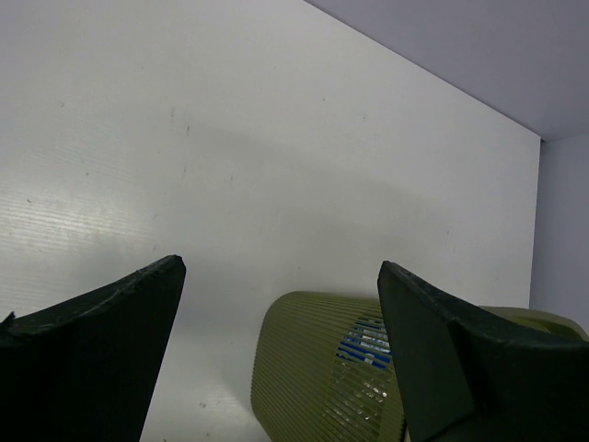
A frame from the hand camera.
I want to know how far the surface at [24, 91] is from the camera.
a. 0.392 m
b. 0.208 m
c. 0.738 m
a.
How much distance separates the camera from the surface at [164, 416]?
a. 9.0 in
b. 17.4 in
b.
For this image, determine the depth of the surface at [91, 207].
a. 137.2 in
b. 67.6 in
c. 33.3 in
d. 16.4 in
d.
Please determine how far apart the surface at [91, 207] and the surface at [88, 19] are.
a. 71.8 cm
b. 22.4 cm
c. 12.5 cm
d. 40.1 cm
b.
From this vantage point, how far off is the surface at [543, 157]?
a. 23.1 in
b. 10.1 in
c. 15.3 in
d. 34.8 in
d.
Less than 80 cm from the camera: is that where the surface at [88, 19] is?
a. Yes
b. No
a.
